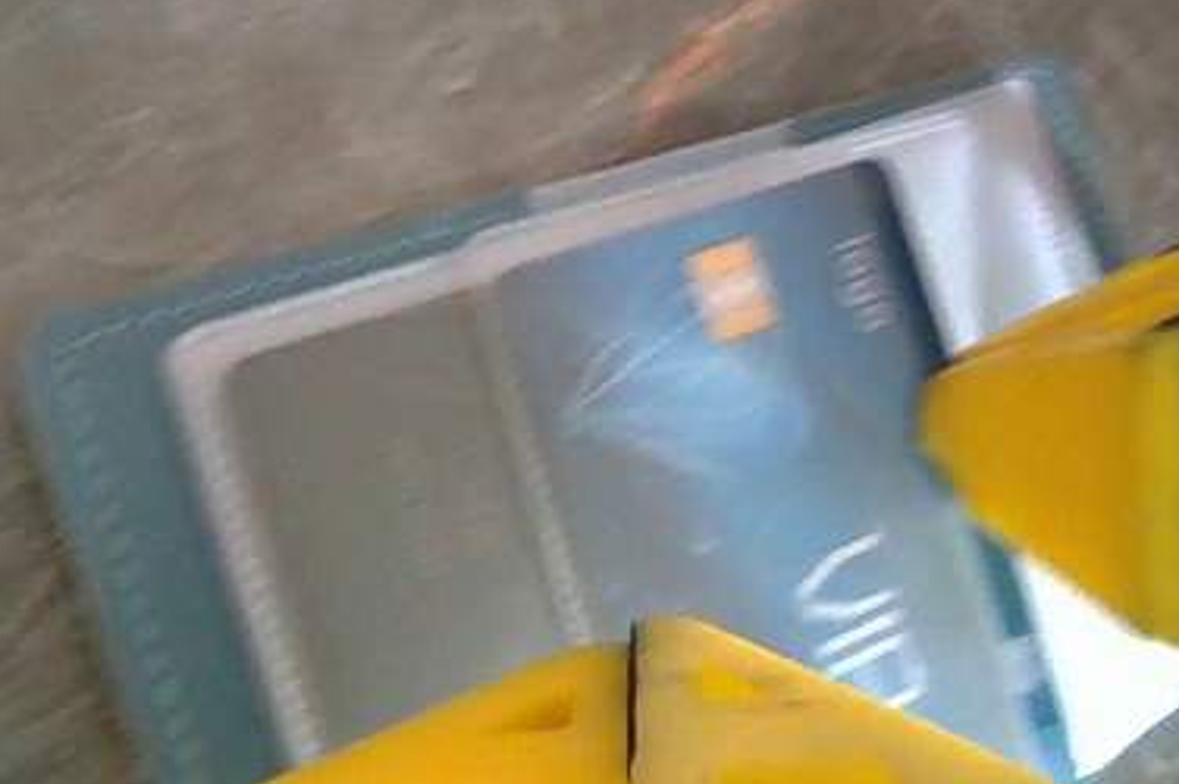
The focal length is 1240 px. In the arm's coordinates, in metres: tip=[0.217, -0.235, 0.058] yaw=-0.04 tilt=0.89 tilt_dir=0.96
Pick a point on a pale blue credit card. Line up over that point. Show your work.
Pale blue credit card: pixel (719, 365)
Going straight down, the gripper lands at: (423, 660)
Gap right in the picture ≈ 0.030 m
Gap up in the picture ≈ 0.031 m
Picture right, in the arm's axes = (cos(yaw), sin(yaw)) = (cos(-0.04), sin(-0.04)) = (0.999, -0.040)
Picture up, in the arm's axes = (-sin(yaw), cos(yaw)) = (0.040, 0.999)
Move = gap right * picture right + gap up * picture up = 0.030 * (0.999, -0.040) + 0.031 * (0.040, 0.999) = (0.031, 0.030) m
Target = tip + move = (0.217, -0.235) + (0.031, 0.030) = (0.248, -0.205) m
Length of the move = sqrt(0.031^2 + 0.030^2) = 0.043 m
Lined up before the move (within 0.02 m)? 0.043 >= 0.02, so no
